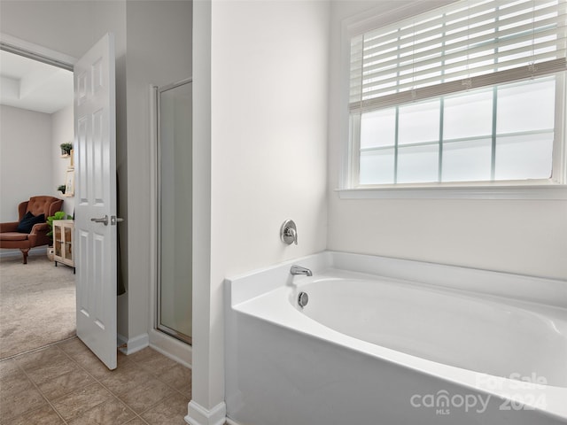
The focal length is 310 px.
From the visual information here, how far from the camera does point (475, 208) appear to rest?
159 centimetres

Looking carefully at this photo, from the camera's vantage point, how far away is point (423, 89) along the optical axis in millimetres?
1749

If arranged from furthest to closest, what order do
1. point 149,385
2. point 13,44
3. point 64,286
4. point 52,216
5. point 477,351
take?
1. point 52,216
2. point 64,286
3. point 13,44
4. point 149,385
5. point 477,351

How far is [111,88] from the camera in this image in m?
1.79

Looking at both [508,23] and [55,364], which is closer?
[508,23]

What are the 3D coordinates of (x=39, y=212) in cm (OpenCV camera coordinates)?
(-430, 1, 542)

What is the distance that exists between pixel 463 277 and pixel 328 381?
1010mm

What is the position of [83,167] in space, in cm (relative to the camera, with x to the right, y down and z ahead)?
(-137, -31, 210)

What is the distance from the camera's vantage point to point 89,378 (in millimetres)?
1727

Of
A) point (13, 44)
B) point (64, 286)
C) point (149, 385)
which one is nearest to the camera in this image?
point (149, 385)

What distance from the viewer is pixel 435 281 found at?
1693 mm

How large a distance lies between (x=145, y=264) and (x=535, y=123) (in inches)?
95.6

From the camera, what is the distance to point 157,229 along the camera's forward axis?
216 centimetres

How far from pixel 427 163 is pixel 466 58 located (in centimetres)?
57

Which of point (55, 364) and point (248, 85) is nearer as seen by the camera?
point (248, 85)

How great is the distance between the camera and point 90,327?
204cm

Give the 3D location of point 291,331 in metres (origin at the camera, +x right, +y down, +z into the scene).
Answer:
(0.03, 0.44, 1.12)

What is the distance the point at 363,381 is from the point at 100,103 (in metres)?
2.03

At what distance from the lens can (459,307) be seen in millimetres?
1491

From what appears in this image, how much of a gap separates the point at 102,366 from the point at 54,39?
223cm

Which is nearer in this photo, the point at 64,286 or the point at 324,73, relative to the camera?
the point at 324,73

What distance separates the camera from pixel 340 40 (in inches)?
79.9

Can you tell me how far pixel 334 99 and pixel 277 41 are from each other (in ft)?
2.00
